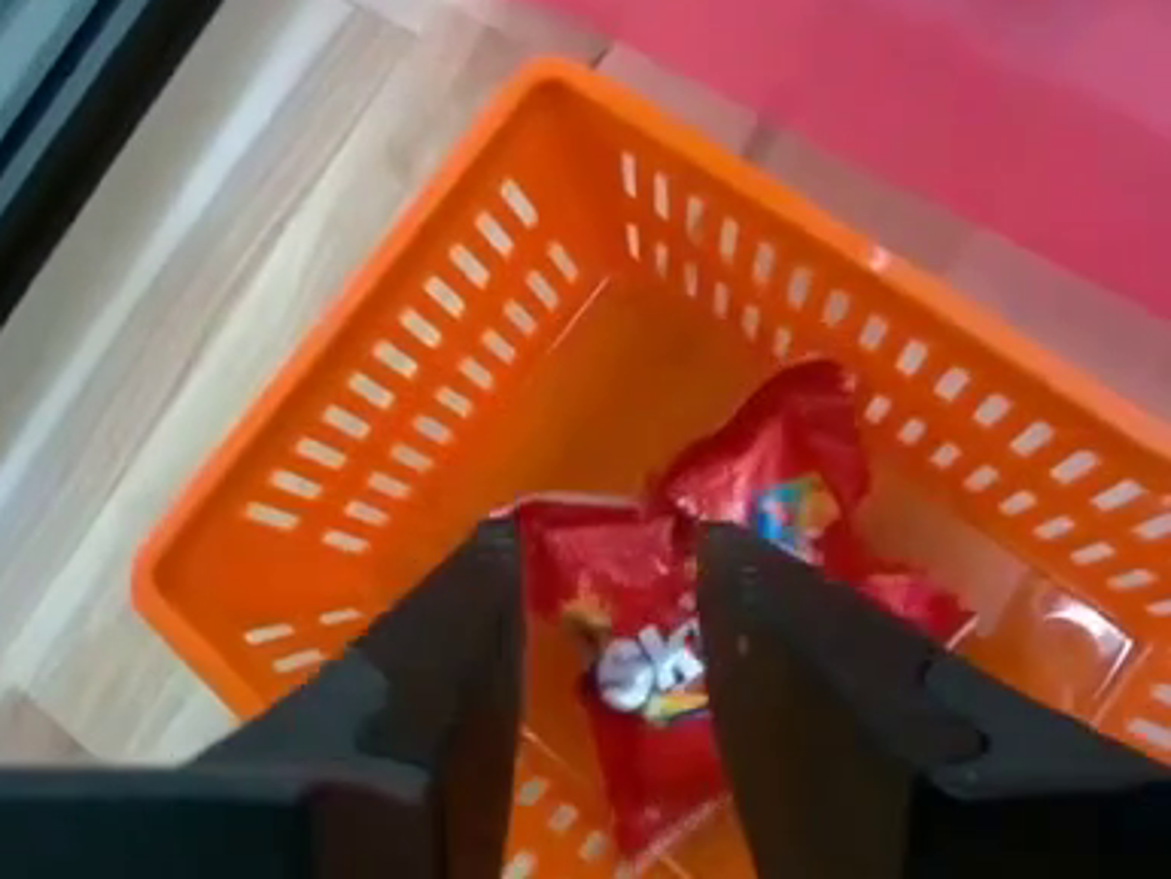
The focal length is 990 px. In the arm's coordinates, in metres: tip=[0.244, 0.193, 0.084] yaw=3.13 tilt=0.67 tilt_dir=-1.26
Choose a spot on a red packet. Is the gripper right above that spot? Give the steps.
Red packet: at (643, 685)
Going straight down, the gripper lands at: (675, 602)
Gap right in the image ≈ -0.008 m
Gap up in the image ≈ -0.014 m
Image right, in the arm's axes = (cos(yaw), sin(yaw)) = (cos(3.13), sin(3.13)) = (-1.000, 0.012)
Image up, in the arm's axes = (-sin(yaw), cos(yaw)) = (-0.012, -1.000)
Move = gap right × image right + gap up × image up = -0.008 × (-1.000, 0.012) + (-0.014) × (-0.012, -1.000) = (0.008, 0.014) m
Goal = tip + move = (0.244, 0.193) + (0.008, 0.014) = (0.252, 0.207) m
Distance to move = √(0.008² + 0.014²) = 0.016 m
Lined up (within 0.02 m)? 0.016 < 0.02, so yes
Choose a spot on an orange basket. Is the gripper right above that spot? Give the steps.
Orange basket: at (330, 491)
Going straight down, the gripper lands at: (675, 602)
Gap right in the image ≈ -0.061 m
Gap up in the image ≈ 0.019 m
Image right, in the arm's axes = (cos(yaw), sin(yaw)) = (cos(3.13), sin(3.13)) = (-1.000, 0.012)
Image up, in the arm's axes = (-sin(yaw), cos(yaw)) = (-0.012, -1.000)
Move = gap right × image right + gap up × image up = -0.061 × (-1.000, 0.012) + 0.019 × (-0.012, -1.000) = (0.061, -0.020) m
Goal = tip + move = (0.244, 0.193) + (0.061, -0.020) = (0.305, 0.173) m
Distance to move = √(0.061² + (-0.020)²) = 0.064 m
Lined up (within 0.02 m)? 0.064 ≥ 0.02, so no
